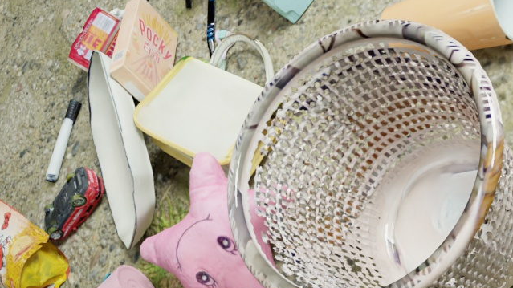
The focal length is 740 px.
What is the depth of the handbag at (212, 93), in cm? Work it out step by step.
Edges: (240, 34), (175, 159)
True size across the view ≈ 16.7 cm
Size in the image = √((240 - 175)² + (159 - 34)²) = 141 px
Depth = focal length × true size / size in the image = 740 × 16.7 / 141 = 87.6 cm
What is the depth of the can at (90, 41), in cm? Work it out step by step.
Edges: (112, 14), (80, 67)
True size across the view ≈ 9.3 cm
Size in the image = √((112 - 80)² + (67 - 14)²) = 62 px
Depth = focal length × true size / size in the image = 740 × 9.3 / 62 = 111.0 cm
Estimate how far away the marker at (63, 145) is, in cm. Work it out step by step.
Edges: (75, 100), (49, 182)
True size across the view ≈ 12.9 cm
Size in the image = √((75 - 49)² + (182 - 100)²) = 86 px
Depth = focal length × true size / size in the image = 740 × 12.9 / 86 = 111.0 cm
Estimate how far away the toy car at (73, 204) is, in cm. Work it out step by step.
Edges: (94, 172), (49, 238)
True size across the view ≈ 10.9 cm
Size in the image = √((94 - 49)² + (238 - 172)²) = 80 px
Depth = focal length × true size / size in the image = 740 × 10.9 / 80 = 100.8 cm
